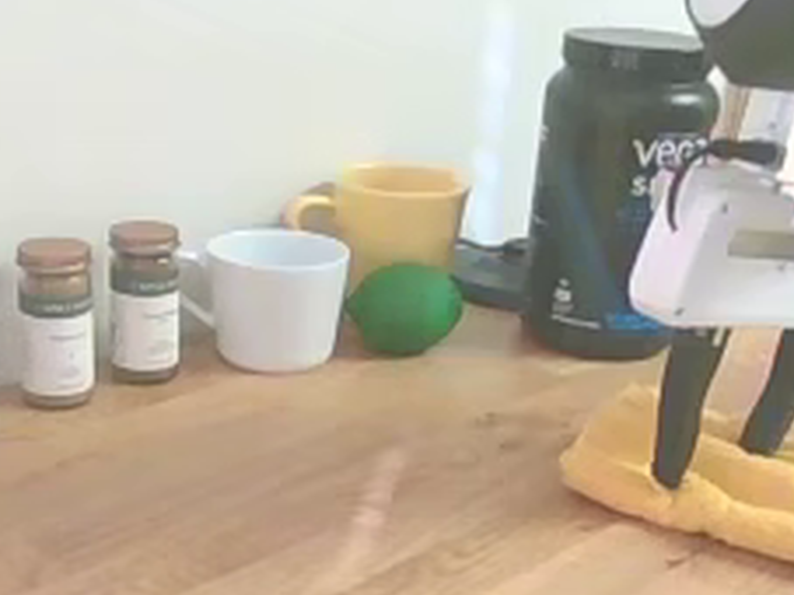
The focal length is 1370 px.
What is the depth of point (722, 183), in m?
0.686
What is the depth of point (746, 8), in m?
0.581
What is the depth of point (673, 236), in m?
0.695
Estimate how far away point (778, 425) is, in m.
0.799
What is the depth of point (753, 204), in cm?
69.7
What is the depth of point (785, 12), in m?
0.570
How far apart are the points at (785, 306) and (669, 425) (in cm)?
8.9
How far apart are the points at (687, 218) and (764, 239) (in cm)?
5.6
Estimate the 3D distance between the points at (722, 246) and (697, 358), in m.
0.071
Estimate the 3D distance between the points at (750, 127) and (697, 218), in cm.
7.4
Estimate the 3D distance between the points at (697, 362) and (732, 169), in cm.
10.6
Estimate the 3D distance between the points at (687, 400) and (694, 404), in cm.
0.5
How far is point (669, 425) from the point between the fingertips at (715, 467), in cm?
5.0
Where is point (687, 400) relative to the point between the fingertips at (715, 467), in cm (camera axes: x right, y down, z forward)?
-2.9, -3.7, -4.3
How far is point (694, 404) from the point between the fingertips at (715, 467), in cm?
6.4
